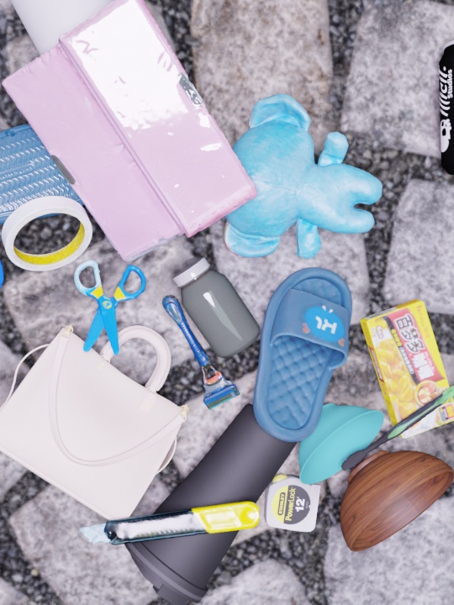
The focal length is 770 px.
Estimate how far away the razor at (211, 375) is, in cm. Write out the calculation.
Edges: (168, 295), (222, 403)
Actual size across the line of sight ≈ 13.9 cm
Size in pixels = √((222 − 168)² + (403 − 295)²) = 121 px
Distance from the camera = focal length × actual size ÷ size in pixels = 770 × 13.9 ÷ 121 = 88.5 cm
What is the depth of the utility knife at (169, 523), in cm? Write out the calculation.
Edges: (83, 536), (259, 513)
Actual size across the line of sight ≈ 18.4 cm
Size in pixels = √((259 − 83)² + (536 − 513)²) = 177 px
Distance from the camera = focal length × actual size ÷ size in pixels = 770 × 18.4 ÷ 177 = 80.0 cm
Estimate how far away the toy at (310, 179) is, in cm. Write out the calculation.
Edges: (298, 103), (299, 256)
Actual size across the line of sight ≈ 16.9 cm
Size in pixels = √((299 − 298)² + (256 − 103)²) = 153 px
Distance from the camera = focal length × actual size ÷ size in pixels = 770 × 16.9 ÷ 153 = 85.1 cm
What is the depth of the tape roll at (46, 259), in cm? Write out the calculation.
Edges: (1, 233), (92, 233)
Actual size across the line of sight ≈ 9.7 cm
Size in pixels = 92 − 1 = 91 px
Distance from the camera = focal length × actual size ÷ size in pixels = 770 × 9.7 ÷ 91 = 82.1 cm
